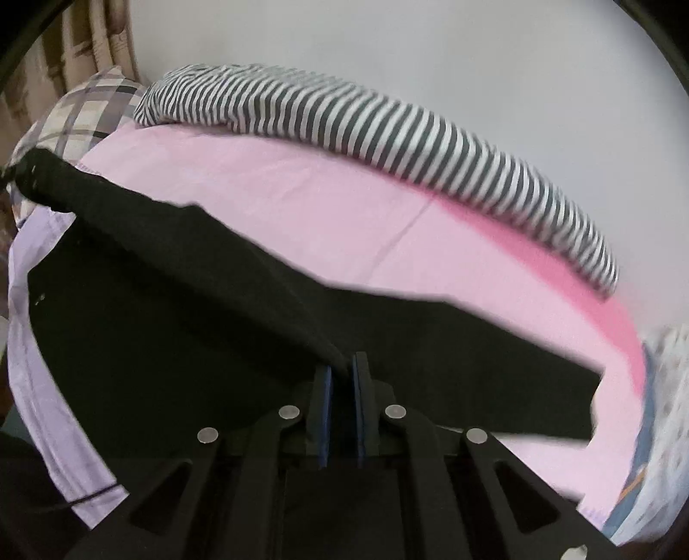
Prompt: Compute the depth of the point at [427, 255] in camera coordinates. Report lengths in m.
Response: 0.267 m.

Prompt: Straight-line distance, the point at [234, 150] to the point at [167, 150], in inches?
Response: 5.4 in.

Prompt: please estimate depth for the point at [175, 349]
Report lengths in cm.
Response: 14.6 cm.

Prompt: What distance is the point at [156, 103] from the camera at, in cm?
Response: 32.5 cm.

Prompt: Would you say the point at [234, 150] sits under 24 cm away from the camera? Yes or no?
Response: No.

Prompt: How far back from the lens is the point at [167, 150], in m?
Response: 0.324 m.

